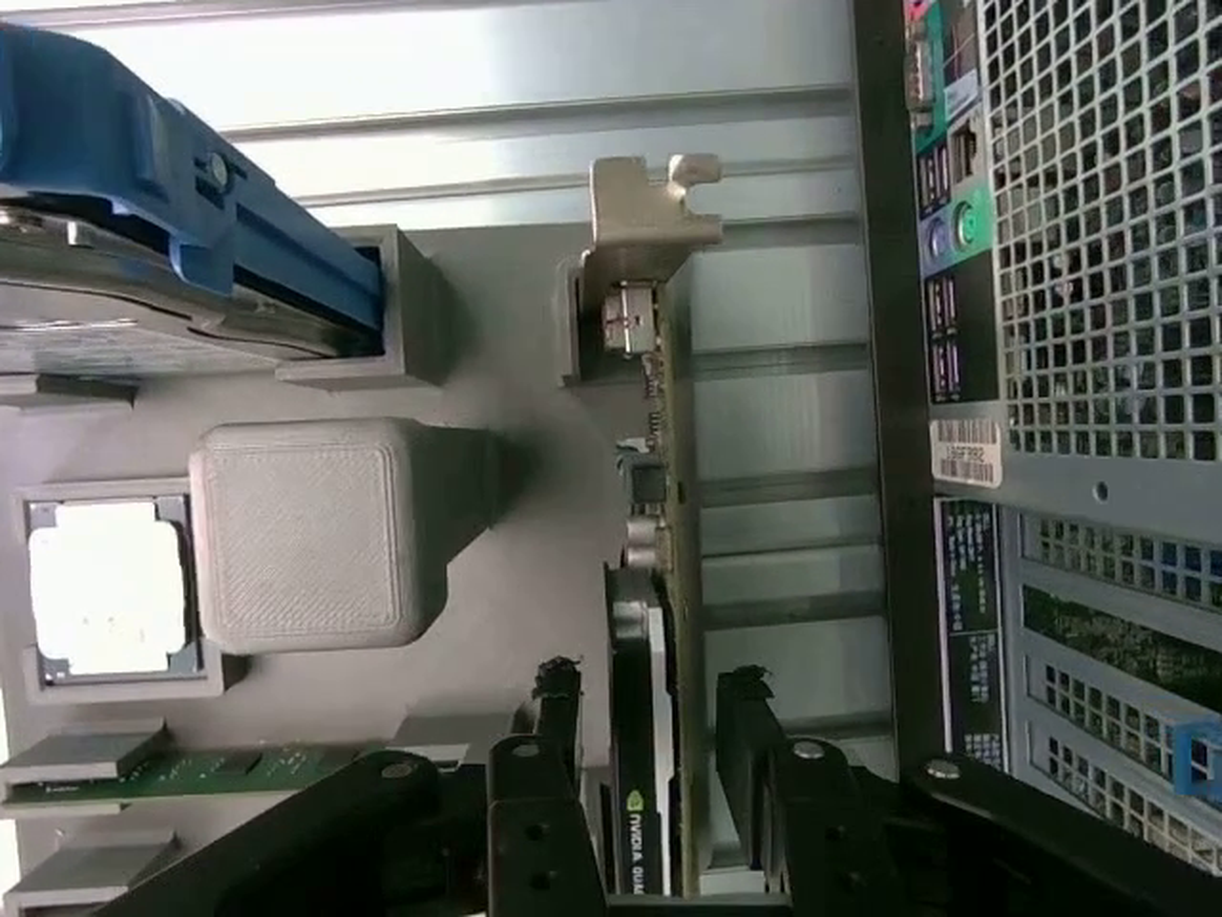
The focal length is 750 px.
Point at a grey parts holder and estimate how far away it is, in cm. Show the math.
Pixel: (333, 524)
Opposite edges: (341, 422), (352, 647)
Size in the image = √((352 − 341)² + (647 − 422)²) = 225 px
Physical size ≈ 2.8 cm
Distance = focal length × physical size / size in the image = 750 × 2.8 / 225 = 9.3 cm
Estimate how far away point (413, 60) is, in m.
0.230
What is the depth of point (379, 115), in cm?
23.1
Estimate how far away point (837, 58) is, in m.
0.231
